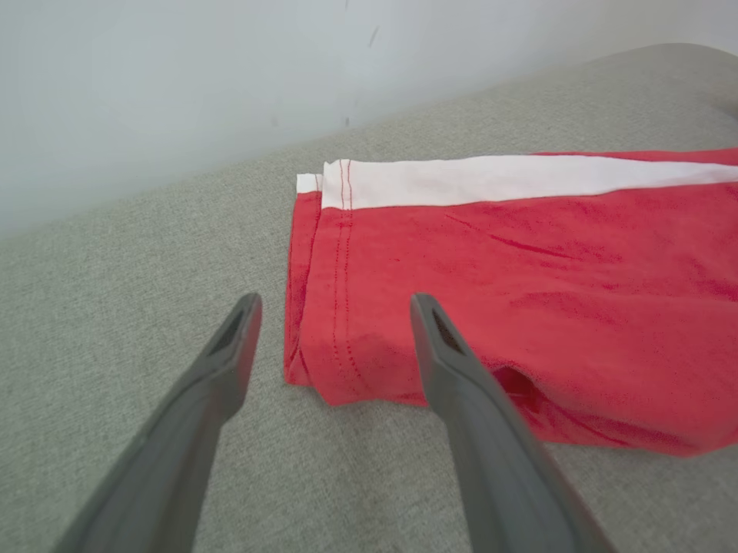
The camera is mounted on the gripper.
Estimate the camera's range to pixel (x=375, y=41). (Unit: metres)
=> 0.369 metres
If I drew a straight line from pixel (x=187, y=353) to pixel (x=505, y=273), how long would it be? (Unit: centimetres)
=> 14.8 centimetres
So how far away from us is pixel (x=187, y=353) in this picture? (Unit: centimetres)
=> 14.7 centimetres
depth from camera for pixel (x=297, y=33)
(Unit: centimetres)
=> 32.1 centimetres
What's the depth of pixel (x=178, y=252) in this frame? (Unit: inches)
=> 7.2 inches
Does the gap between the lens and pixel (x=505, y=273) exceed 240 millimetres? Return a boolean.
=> false
